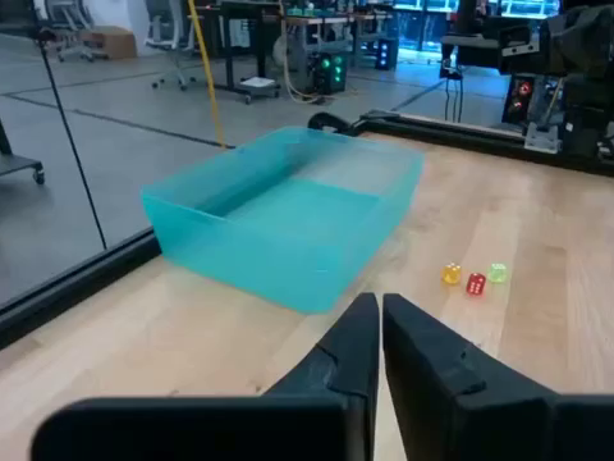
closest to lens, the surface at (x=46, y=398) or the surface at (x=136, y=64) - The surface at (x=46, y=398)
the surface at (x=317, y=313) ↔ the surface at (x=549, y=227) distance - 12.1 inches
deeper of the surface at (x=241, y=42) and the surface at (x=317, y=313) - The surface at (x=241, y=42)
